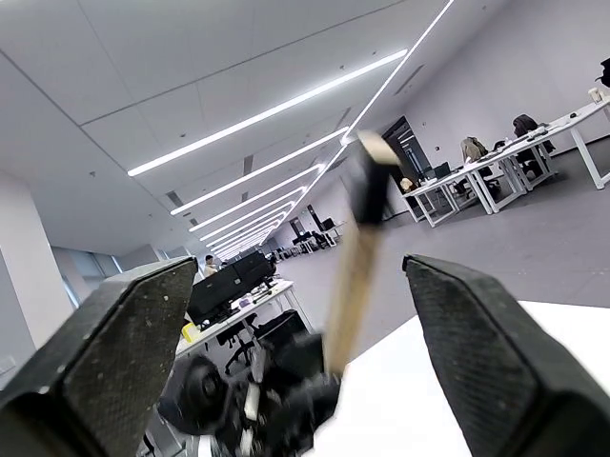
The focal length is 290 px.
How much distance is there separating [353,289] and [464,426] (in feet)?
0.27

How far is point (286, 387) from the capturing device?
21.4cm

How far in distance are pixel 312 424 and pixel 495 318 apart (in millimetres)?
181

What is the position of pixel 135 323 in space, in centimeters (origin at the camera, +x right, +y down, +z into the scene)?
(-3.9, 1.8, 6.8)

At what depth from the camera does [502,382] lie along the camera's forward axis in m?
0.06

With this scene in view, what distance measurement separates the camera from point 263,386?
0.716ft

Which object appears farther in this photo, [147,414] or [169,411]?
[169,411]

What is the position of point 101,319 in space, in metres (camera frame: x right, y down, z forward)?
(-0.042, 0.015, 0.060)

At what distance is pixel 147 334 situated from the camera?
0.236 ft

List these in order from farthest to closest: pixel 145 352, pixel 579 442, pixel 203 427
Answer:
pixel 203 427 > pixel 145 352 > pixel 579 442

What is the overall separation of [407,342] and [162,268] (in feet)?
2.29

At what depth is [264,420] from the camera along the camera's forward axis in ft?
0.66

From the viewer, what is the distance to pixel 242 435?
203 millimetres

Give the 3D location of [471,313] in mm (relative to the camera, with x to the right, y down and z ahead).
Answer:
(37, 15, 64)

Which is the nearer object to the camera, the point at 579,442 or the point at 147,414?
the point at 579,442

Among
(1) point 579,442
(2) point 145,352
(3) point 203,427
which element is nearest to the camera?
(1) point 579,442

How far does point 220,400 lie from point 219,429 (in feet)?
0.06

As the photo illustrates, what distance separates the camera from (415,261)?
0.09 meters

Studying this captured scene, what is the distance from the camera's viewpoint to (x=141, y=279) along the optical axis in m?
0.07

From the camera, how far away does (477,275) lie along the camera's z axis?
7.2cm

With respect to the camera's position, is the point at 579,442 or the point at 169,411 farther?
the point at 169,411

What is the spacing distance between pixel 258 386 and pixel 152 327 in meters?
0.16
